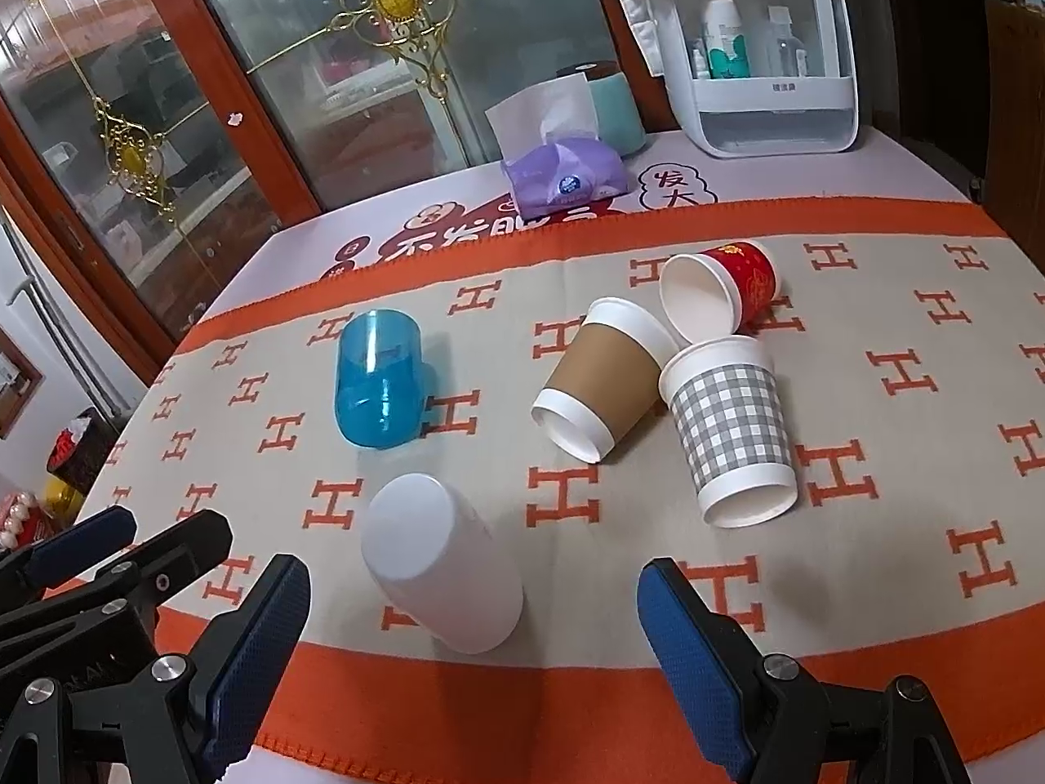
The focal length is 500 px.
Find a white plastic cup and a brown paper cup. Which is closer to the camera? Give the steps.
White plastic cup: at (443, 563), depth: about 20.1 cm
Brown paper cup: at (602, 380), depth: about 27.9 cm
Depths: 20.1 < 27.9
Answer: white plastic cup
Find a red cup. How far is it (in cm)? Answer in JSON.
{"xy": [721, 286], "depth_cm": 28.7}
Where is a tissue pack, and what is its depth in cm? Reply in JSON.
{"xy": [562, 180], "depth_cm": 51.0}
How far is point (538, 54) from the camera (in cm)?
61.6
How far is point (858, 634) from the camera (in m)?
0.18
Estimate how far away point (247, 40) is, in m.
0.60
